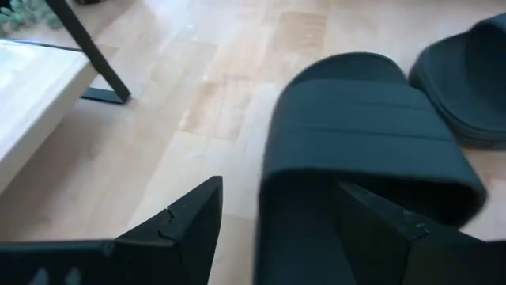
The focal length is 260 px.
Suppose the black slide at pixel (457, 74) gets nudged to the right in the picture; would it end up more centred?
no
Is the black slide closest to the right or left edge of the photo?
right
